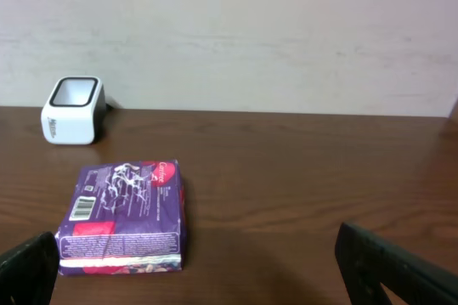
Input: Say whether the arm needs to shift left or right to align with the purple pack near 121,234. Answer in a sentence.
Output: The purple pack near 121,234 is positioned to the gripper's left.
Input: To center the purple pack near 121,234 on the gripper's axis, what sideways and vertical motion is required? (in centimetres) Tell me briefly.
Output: Move the gripper 6.3 centimetres left and 9.6 centimetres down.
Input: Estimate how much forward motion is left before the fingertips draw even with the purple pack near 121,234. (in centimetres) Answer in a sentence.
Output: The purple pack near 121,234 lies ahead of the gripper tips, along the gripper axis, by 11.8 centimetres.
